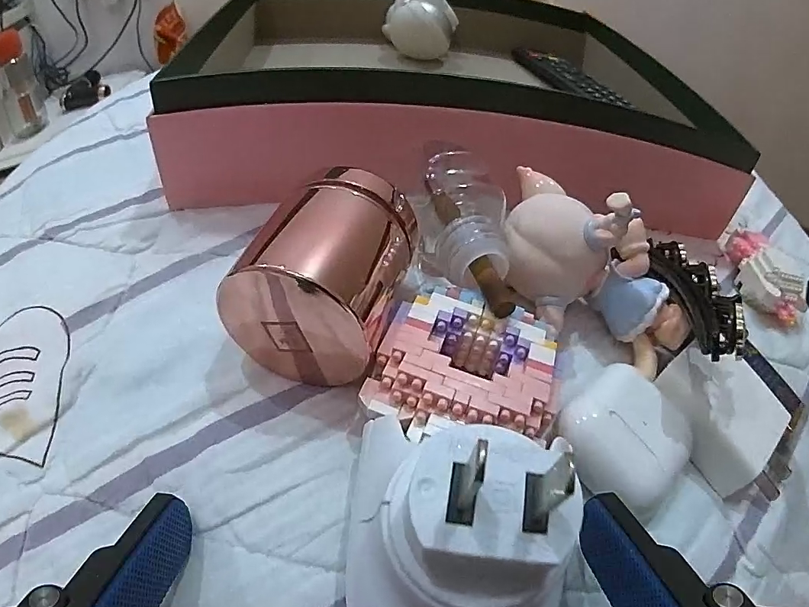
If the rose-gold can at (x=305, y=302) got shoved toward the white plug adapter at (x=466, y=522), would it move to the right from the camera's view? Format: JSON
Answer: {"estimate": "yes"}
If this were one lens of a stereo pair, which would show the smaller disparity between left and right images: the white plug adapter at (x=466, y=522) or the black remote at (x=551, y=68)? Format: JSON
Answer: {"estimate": "the black remote"}
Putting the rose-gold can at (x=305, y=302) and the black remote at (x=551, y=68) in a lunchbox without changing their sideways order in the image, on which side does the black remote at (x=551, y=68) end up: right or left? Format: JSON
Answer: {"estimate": "right"}
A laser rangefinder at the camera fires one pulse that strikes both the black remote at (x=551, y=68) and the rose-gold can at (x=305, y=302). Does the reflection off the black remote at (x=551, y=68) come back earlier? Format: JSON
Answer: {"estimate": "no"}
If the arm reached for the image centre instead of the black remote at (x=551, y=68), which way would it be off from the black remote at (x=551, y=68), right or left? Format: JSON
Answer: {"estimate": "left"}
